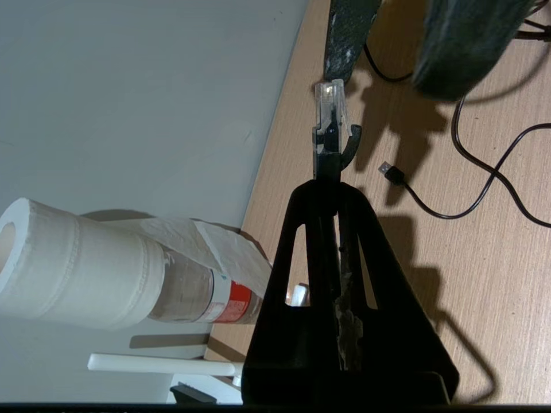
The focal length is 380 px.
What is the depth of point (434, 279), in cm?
37.0
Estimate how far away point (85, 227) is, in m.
0.267
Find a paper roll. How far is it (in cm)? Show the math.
Pixel: (71, 271)
Endpoints: (62, 322), (77, 216)
Size in the image = sqrt((77 - 62)^2 + (322 - 216)^2) = 107 px
True size ≈ 7.4 cm
Depth = focal length * true size / size in the image = 380 * 7.4 / 107 = 26.3 cm
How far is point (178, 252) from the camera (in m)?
0.341
